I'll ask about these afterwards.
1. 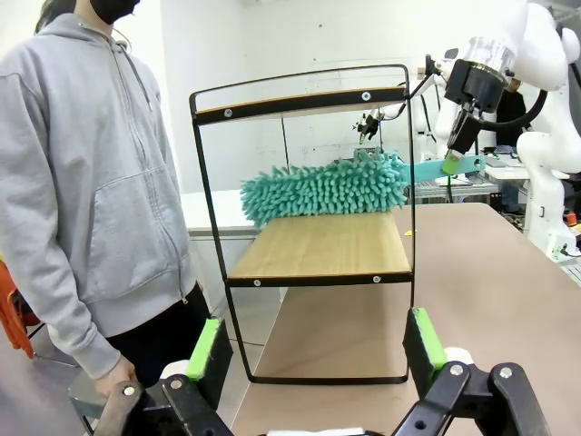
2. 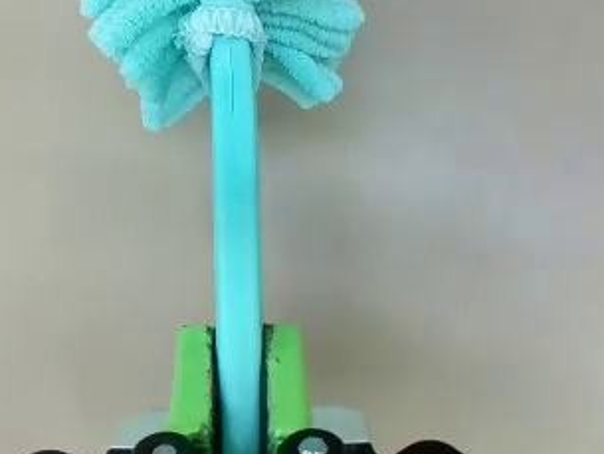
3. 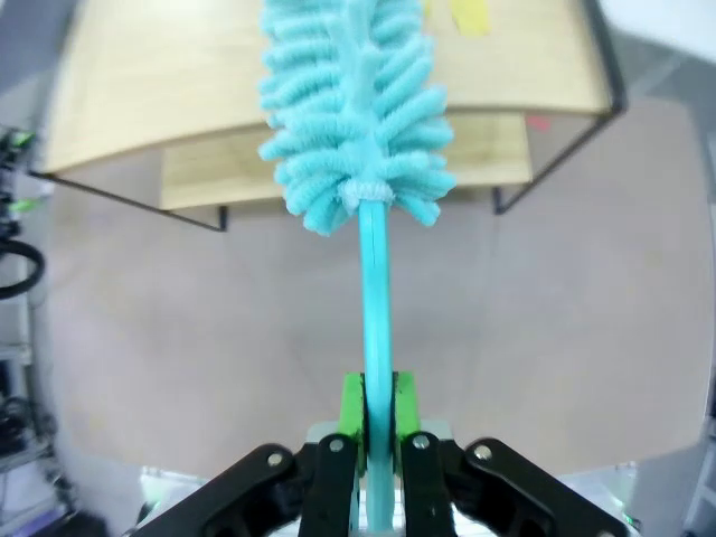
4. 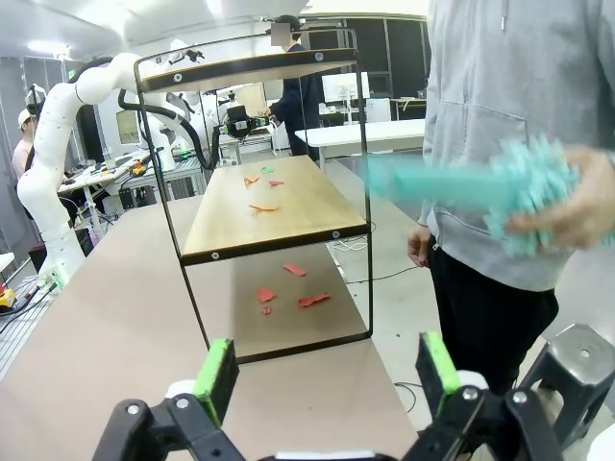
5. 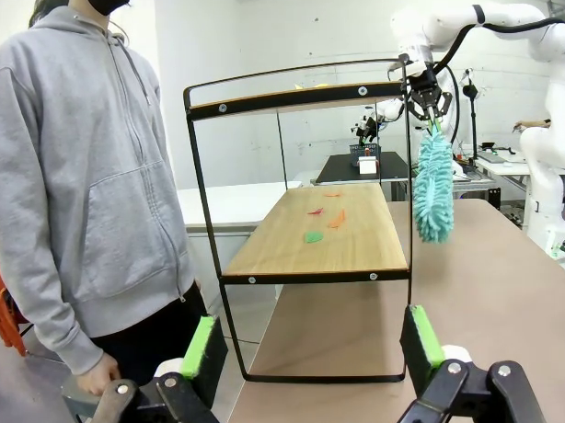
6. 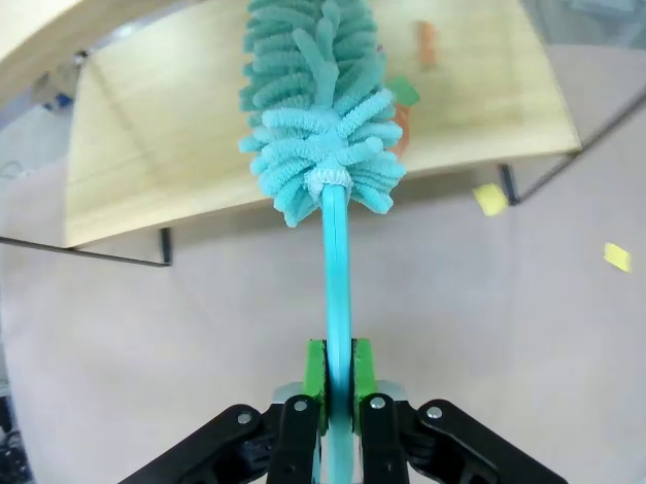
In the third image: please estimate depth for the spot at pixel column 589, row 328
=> 478 millimetres
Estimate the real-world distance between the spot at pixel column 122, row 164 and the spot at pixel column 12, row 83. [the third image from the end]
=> 2050 millimetres
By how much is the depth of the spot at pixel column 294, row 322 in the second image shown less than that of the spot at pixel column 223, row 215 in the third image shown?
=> 293 millimetres
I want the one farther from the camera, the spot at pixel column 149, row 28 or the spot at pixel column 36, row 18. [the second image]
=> the spot at pixel column 36, row 18
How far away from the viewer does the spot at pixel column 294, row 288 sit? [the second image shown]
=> 312 millimetres
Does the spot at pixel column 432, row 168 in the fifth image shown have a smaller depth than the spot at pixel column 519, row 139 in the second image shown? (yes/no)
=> no
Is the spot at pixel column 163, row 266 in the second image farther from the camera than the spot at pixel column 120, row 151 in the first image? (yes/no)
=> no
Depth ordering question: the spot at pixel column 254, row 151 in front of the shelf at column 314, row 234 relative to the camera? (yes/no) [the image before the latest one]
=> no
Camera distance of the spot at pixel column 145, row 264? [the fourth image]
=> 747 millimetres
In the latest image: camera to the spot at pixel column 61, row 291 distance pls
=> 493 millimetres
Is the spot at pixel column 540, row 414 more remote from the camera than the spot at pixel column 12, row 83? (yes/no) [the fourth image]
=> no
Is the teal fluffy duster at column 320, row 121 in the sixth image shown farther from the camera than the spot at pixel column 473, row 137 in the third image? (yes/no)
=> no
